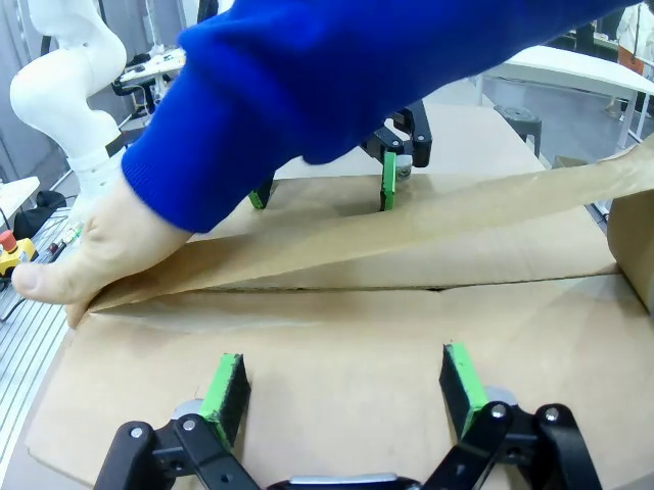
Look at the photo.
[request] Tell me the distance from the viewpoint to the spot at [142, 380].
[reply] 15.2 cm
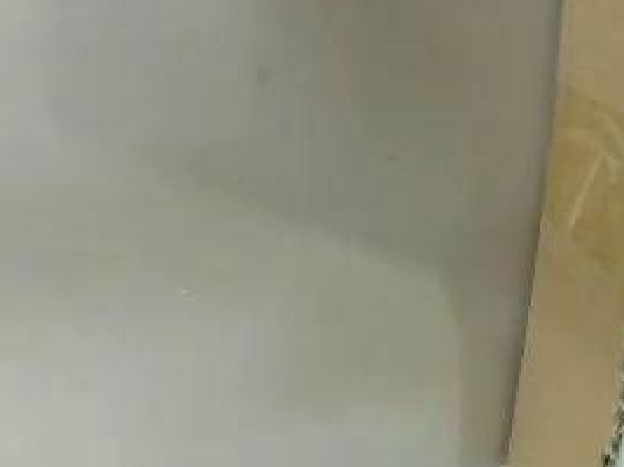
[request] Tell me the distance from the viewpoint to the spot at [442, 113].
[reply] 26.8 cm
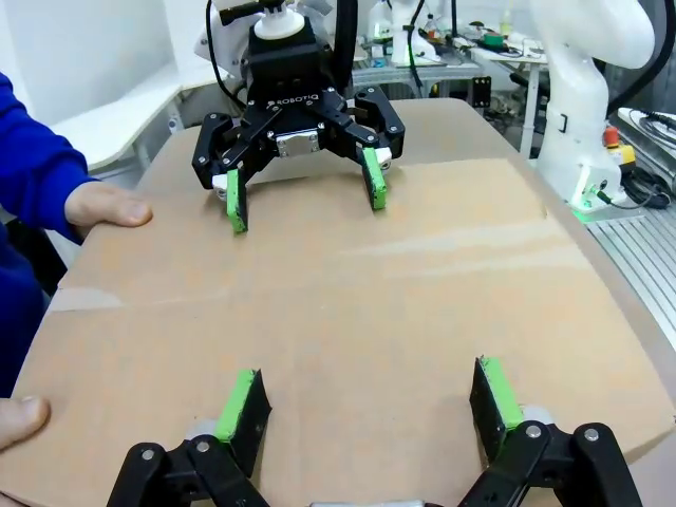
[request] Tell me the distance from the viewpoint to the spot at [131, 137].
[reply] 75.5 cm
